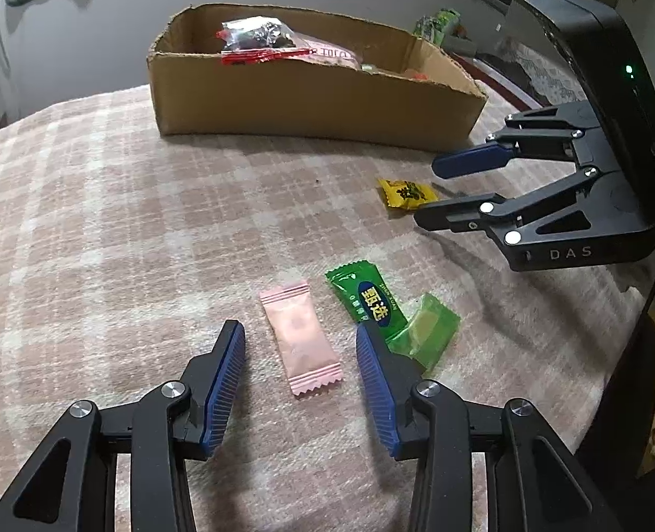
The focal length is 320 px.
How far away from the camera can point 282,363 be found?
128mm

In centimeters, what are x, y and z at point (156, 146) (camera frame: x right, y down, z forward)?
(-11.6, -8.0, 18.5)

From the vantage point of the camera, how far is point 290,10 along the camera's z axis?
0.837 ft

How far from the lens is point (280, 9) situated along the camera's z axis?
0.252 metres

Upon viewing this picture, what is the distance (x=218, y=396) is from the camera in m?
0.080

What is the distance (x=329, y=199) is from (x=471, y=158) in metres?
0.101

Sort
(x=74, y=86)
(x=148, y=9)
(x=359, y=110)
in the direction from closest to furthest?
(x=359, y=110), (x=148, y=9), (x=74, y=86)

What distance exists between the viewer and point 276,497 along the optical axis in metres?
0.095

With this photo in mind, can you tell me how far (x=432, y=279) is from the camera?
0.561ft

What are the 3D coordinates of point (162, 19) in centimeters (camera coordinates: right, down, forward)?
(-32.2, -49.2, 43.7)

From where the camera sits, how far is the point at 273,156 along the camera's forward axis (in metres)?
0.202

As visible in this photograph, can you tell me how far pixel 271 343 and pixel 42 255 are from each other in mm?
134

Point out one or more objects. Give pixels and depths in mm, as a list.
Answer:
- pink sachet (302, 338): 130 mm

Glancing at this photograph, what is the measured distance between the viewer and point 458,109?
0.691 feet

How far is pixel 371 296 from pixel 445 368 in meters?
0.051

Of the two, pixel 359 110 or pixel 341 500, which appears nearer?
pixel 341 500

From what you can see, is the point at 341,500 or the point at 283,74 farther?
the point at 283,74

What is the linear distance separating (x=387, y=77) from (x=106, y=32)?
2.002 feet
